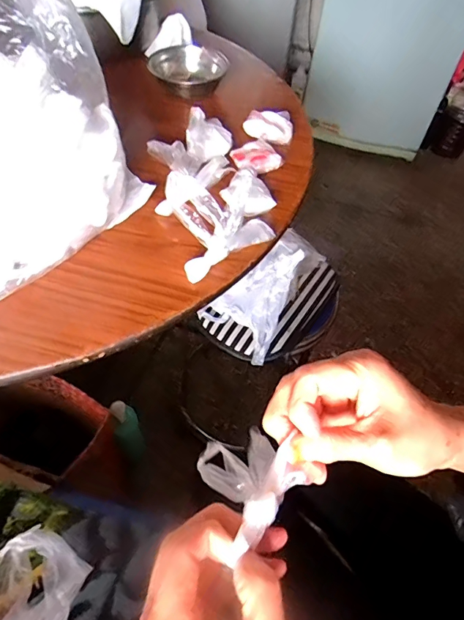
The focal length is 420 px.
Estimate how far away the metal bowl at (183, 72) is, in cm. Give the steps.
Opposite edges: (147, 66), (228, 66)
Real size ≈ 13.5 cm
Size in pixels = 228 - 147 = 81 px
Depth = focal length · real size / size in pixels = 420 · 13.5 / 81 = 70.0 cm
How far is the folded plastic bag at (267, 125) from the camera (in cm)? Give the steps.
Opposite edges: (242, 127), (293, 127)
Real size ≈ 7.5 cm
Size in pixels = 293 - 242 = 51 px
Depth = focal length · real size / size in pixels = 420 · 7.5 / 51 = 61.8 cm
